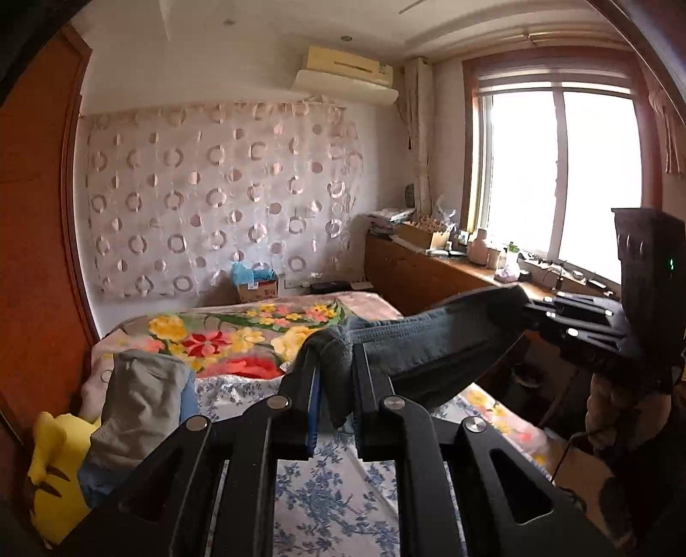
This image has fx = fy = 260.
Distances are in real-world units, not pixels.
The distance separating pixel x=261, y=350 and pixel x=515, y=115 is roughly 7 ft.
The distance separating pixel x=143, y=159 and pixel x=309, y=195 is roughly 4 ft.
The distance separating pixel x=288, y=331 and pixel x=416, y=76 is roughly 7 ft.
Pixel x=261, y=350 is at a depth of 3 ft.
